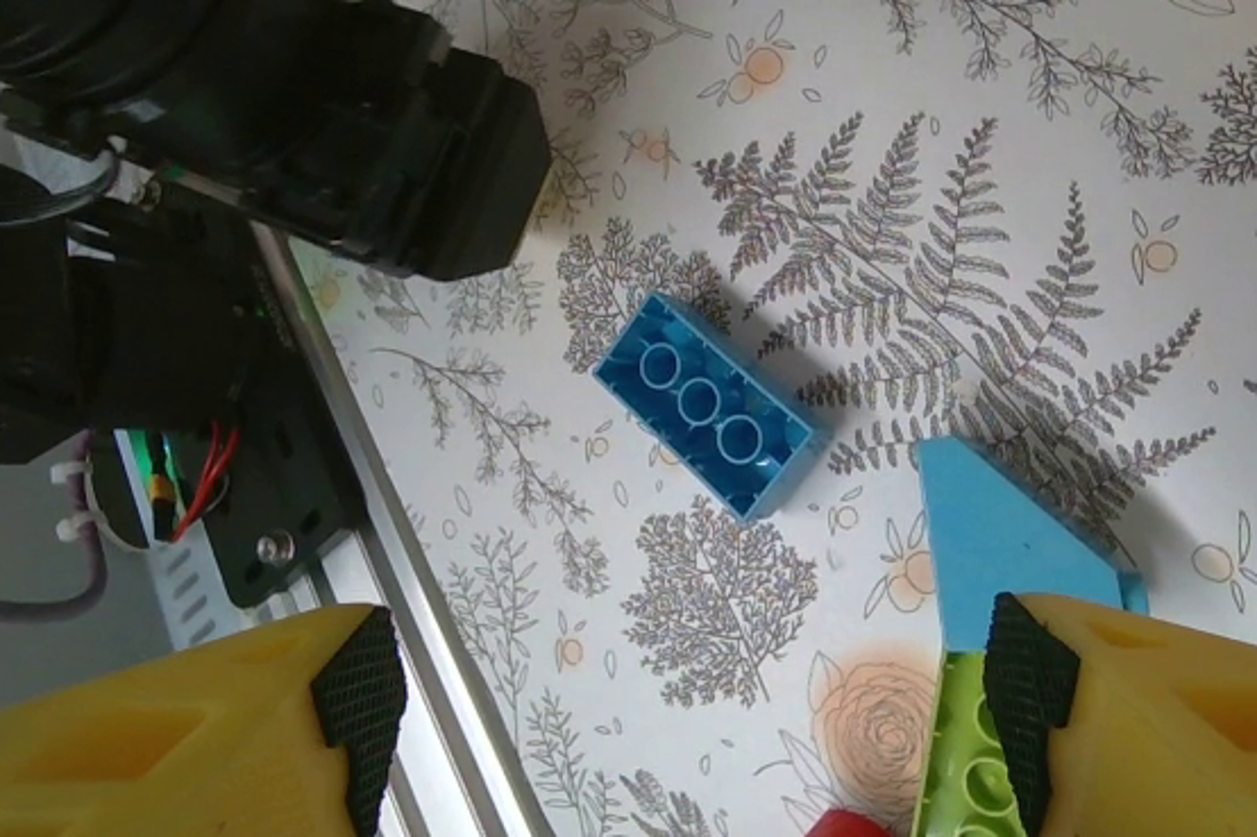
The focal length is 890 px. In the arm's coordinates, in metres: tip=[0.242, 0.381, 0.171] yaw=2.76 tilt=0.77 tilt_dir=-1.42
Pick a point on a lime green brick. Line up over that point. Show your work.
Lime green brick: at (960, 758)
Spot straight below the gripper: (931, 555)
Offset right in the image ~ -0.001 m
Offset up in the image ~ -0.050 m
Image right, in the arm's axes = (cos(yaw), sin(yaw)) = (cos(2.76), sin(2.76)) = (-0.928, 0.372)
Image up, in the arm's axes = (-sin(yaw), cos(yaw)) = (-0.372, -0.928)
Move = offset right * image right + offset up * image up = -0.001 * (-0.928, 0.372) + (-0.050) * (-0.372, -0.928) = (0.020, 0.046) m
Target = tip + move = (0.242, 0.381) + (0.020, 0.046) = (0.262, 0.427) m
Length of the move = sqrt(0.020**2 + 0.046**2) = 0.050 m
Lined up to begin with (within 0.02 m)? 0.050 >= 0.02, so no
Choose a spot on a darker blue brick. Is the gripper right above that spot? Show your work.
Darker blue brick: at (704, 407)
Spot straight below the gripper: (931, 555)
Offset right in the image ~ -0.062 m
Offset up in the image ~ 0.039 m
Image right, in the arm's axes = (cos(yaw), sin(yaw)) = (cos(2.76), sin(2.76)) = (-0.928, 0.372)
Image up, in the arm's axes = (-sin(yaw), cos(yaw)) = (-0.372, -0.928)
Move = offset right * image right + offset up * image up = -0.062 * (-0.928, 0.372) + 0.039 * (-0.372, -0.928) = (0.043, -0.059) m
Target = tip + move = (0.242, 0.381) + (0.043, -0.059) = (0.285, 0.322) m
Length of the move = sqrt(0.043**2 + (-0.059)**2) = 0.073 m
Lined up (within 0.02 m)? 0.073 >= 0.02, so no
